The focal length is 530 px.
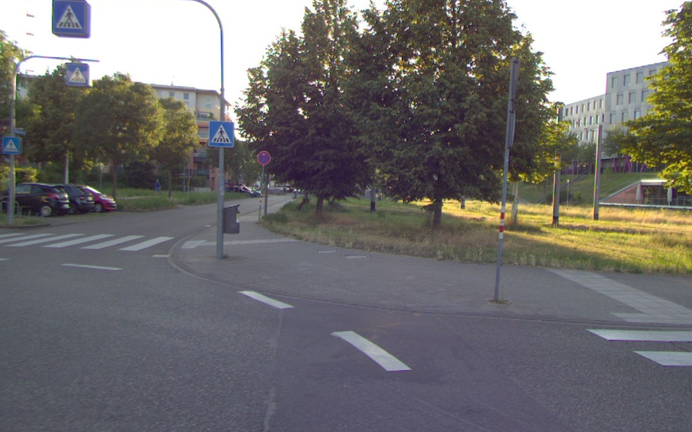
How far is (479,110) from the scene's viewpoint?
48.7 ft

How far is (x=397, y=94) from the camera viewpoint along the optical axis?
17.0 m

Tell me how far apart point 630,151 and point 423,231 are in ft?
27.0

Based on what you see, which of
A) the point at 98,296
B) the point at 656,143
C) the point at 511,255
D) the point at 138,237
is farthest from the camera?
the point at 656,143

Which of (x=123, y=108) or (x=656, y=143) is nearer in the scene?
(x=656, y=143)

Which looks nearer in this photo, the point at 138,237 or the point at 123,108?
the point at 138,237

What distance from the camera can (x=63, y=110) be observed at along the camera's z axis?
4196 centimetres

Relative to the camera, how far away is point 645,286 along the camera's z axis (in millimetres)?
9100

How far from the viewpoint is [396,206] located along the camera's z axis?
37105mm

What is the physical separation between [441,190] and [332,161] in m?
7.66

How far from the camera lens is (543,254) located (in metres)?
12.2

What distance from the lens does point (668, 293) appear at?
860 centimetres

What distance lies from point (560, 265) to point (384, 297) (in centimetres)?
487

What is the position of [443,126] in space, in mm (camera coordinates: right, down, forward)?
(2867, -2531, 15413)

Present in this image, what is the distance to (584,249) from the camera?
13.7 m

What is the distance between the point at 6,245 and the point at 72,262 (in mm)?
3499

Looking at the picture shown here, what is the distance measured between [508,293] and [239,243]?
8613 mm

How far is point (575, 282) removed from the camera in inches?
369

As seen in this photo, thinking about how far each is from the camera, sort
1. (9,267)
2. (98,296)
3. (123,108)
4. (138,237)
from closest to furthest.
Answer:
(98,296) → (9,267) → (138,237) → (123,108)

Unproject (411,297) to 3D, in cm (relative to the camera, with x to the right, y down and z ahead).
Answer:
(101, 119, 805)

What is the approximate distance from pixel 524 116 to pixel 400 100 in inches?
147

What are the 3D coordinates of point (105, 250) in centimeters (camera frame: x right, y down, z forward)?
(-582, 79, 1291)
